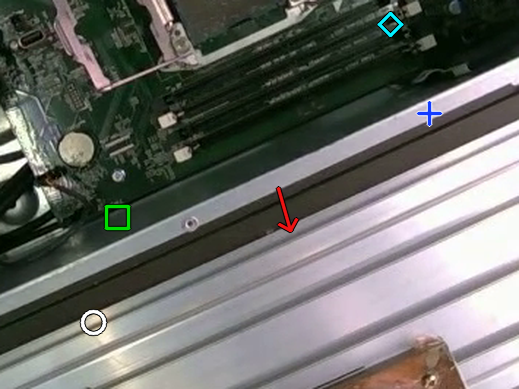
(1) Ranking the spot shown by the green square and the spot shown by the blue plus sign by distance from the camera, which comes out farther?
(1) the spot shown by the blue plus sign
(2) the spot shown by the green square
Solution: 2
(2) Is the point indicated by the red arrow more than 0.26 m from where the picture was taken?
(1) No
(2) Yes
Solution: 2
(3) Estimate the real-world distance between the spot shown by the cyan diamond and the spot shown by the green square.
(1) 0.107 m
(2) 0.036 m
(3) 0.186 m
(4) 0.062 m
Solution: 3
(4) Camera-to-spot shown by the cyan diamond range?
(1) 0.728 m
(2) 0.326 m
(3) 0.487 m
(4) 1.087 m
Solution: 2
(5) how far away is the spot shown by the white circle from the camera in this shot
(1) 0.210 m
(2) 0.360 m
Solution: 2
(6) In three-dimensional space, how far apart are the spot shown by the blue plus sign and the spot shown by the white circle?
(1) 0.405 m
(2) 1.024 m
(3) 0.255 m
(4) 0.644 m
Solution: 3
